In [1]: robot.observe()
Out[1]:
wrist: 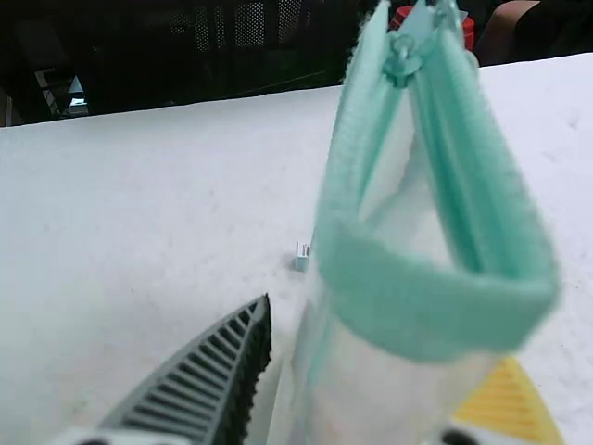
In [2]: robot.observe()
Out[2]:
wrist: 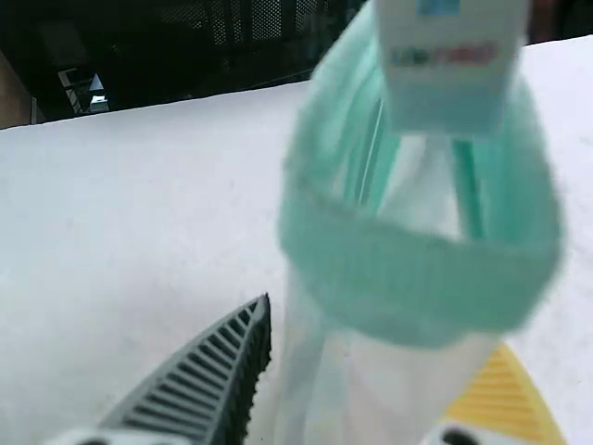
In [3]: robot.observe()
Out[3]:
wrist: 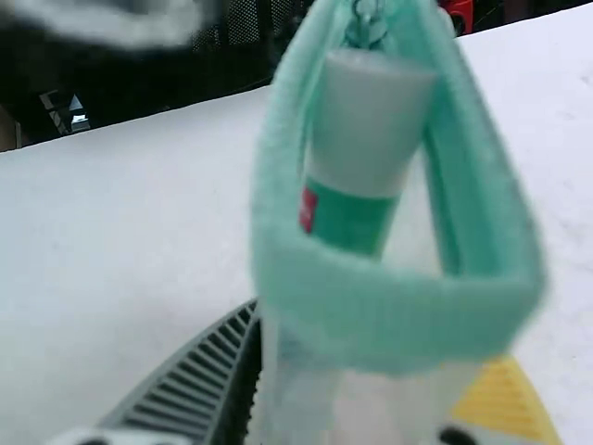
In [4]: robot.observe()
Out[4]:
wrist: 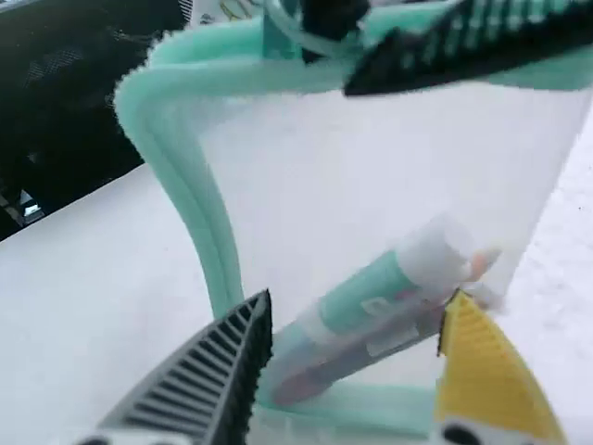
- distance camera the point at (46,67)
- 52.3 cm
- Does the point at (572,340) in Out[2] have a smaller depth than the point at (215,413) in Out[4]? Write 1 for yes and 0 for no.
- 0
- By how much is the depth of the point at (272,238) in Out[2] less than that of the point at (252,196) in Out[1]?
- 5.1 cm
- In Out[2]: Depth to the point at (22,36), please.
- 129.7 cm
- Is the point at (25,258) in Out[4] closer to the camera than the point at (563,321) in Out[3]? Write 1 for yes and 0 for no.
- 0
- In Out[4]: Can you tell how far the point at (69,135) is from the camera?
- 61.0 cm
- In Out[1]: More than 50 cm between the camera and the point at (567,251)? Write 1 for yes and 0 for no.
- 0
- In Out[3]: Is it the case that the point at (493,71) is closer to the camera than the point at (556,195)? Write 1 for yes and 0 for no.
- 0
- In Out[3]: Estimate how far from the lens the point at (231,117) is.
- 46.6 cm
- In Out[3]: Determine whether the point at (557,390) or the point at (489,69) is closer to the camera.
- the point at (557,390)
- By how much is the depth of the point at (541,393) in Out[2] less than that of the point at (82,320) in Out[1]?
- 4.3 cm
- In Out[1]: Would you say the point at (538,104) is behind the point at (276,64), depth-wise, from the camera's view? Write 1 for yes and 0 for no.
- 0
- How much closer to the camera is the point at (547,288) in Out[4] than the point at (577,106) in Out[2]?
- 19.0 cm
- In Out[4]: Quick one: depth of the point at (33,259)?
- 42.7 cm
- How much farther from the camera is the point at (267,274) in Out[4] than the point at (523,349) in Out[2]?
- 7.7 cm
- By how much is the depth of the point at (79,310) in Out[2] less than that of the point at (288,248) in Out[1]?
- 5.1 cm
